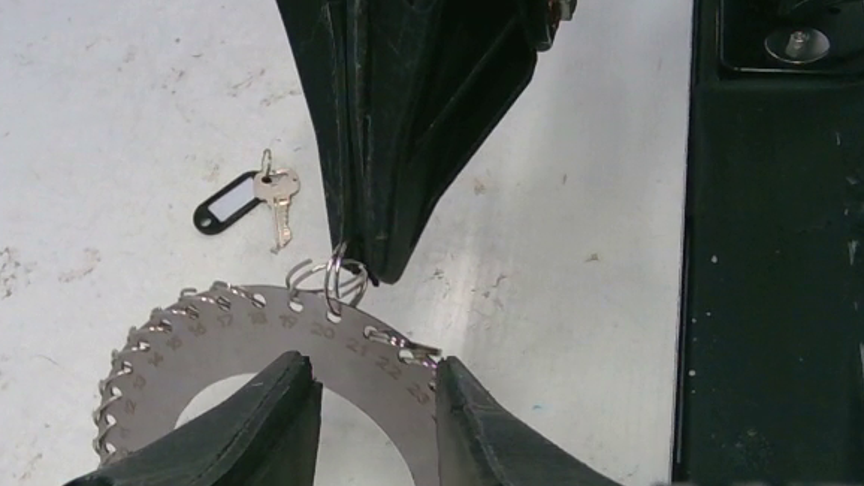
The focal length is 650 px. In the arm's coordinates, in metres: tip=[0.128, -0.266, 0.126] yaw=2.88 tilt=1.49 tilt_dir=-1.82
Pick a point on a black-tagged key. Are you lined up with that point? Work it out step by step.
Black-tagged key: pixel (230, 205)
Spot straight below the gripper: (397, 424)
Offset right in the image ~ -0.108 m
Offset up in the image ~ 0.167 m
Image right, in the arm's axes = (cos(yaw), sin(yaw)) = (cos(2.88), sin(2.88)) = (-0.966, 0.259)
Image up, in the arm's axes = (-sin(yaw), cos(yaw)) = (-0.259, -0.966)
Move = offset right * image right + offset up * image up = -0.108 * (-0.966, 0.259) + 0.167 * (-0.259, -0.966) = (0.061, -0.189) m
Target = tip + move = (0.128, -0.266) + (0.061, -0.189) = (0.189, -0.455) m
Length of the move = sqrt(0.061**2 + (-0.189)**2) = 0.199 m
Lined up (within 0.02 m)? 0.199 >= 0.02, so no
